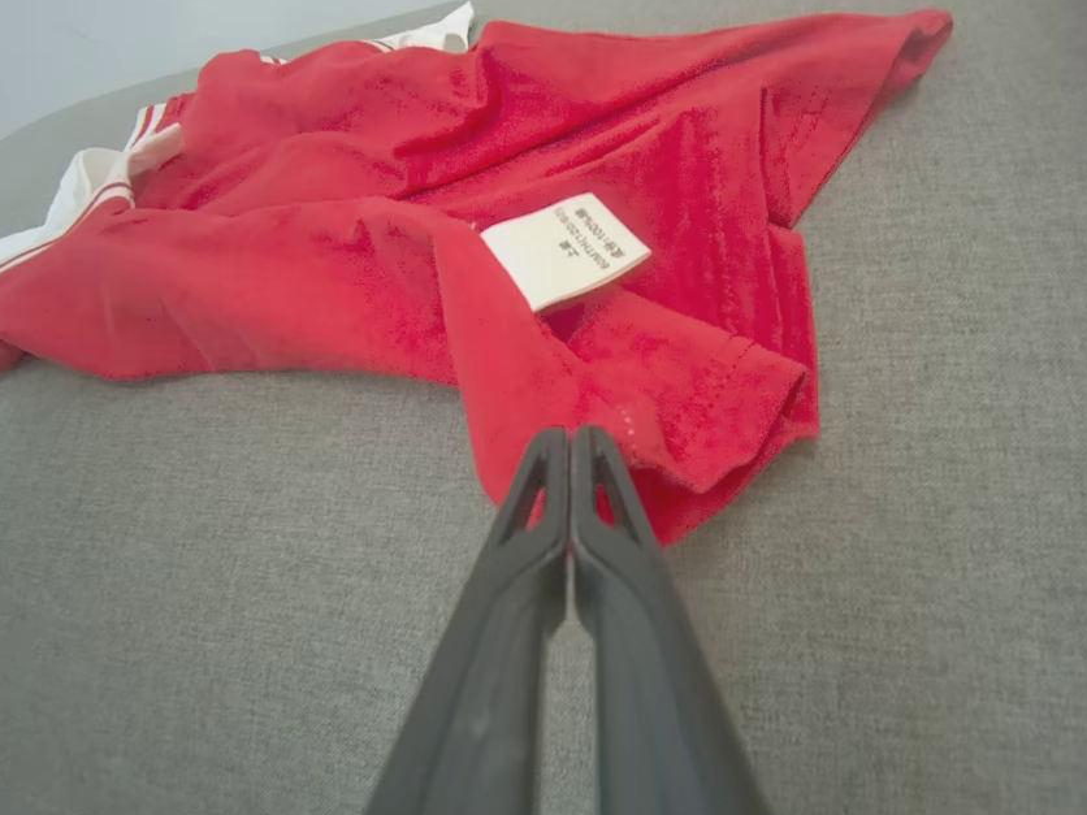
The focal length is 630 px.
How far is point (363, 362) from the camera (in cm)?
19.3
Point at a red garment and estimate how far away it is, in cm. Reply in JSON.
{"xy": [295, 255], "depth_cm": 20.6}
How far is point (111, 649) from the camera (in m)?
0.183
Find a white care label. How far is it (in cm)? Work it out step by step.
Position in the image: (567, 246)
Edges: (508, 271), (623, 225)
Apparent size = √((623 − 508)² + (271 − 225)²) = 124 px
Actual size ≈ 3.2 cm
Distance = focal length × actual size / apparent size = 630 × 3.2 / 124 = 16.3 cm
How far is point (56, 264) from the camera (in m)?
0.233
